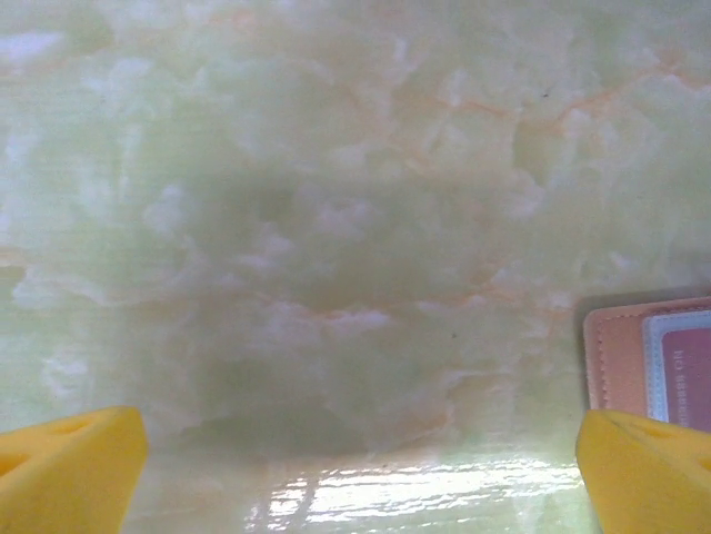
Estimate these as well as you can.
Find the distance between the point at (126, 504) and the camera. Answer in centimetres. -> About 8.8 cm.
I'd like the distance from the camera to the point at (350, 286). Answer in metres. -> About 0.129 m.
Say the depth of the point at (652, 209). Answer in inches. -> About 5.4 in.
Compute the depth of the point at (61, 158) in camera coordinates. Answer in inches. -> About 4.8 in.
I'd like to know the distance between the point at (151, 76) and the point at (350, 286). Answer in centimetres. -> About 8.4 cm.
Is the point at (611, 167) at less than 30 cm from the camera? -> Yes.
